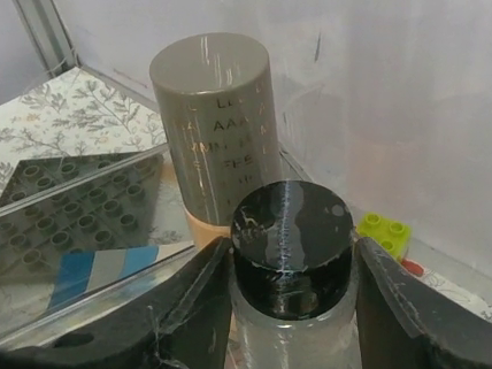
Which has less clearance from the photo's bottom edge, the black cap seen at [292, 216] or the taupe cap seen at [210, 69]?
the black cap
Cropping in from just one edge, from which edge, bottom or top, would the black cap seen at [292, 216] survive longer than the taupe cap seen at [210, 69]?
top
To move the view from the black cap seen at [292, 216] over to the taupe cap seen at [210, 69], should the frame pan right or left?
left
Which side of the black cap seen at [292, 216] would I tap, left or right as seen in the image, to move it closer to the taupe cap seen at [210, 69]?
right
